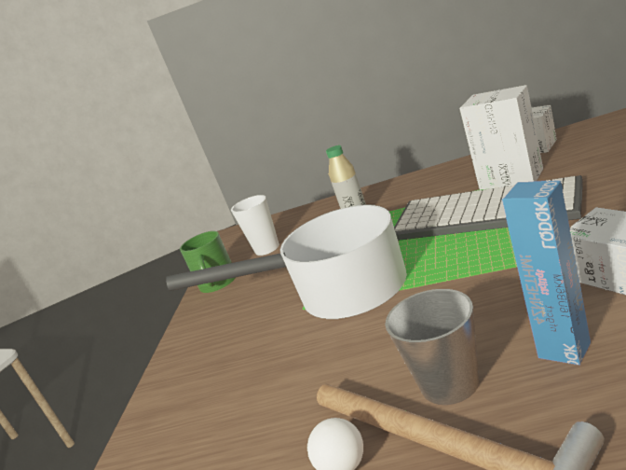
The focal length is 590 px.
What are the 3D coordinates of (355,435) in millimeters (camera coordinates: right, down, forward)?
(41, 191, 556)

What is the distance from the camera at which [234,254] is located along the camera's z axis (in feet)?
3.886

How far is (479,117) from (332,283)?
414 mm

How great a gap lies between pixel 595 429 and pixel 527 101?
2.122ft

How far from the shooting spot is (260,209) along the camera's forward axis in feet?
3.579

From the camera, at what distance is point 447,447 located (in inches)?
20.93

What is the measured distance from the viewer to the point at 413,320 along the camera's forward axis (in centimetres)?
64.0

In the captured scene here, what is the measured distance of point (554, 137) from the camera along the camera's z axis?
1134 millimetres

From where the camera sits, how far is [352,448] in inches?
21.57

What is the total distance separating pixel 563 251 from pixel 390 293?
0.315 metres

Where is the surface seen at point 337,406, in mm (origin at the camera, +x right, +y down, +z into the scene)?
(27, 186, 636)

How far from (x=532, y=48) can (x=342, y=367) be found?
3.063ft

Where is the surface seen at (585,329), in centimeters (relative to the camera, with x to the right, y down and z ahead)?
(28.3, 9.8, 59.8)

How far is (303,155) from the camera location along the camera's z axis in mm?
1435

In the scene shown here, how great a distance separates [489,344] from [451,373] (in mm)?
109

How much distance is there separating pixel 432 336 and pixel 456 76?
856 millimetres

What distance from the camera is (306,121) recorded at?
1399 mm

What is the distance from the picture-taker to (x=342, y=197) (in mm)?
1099
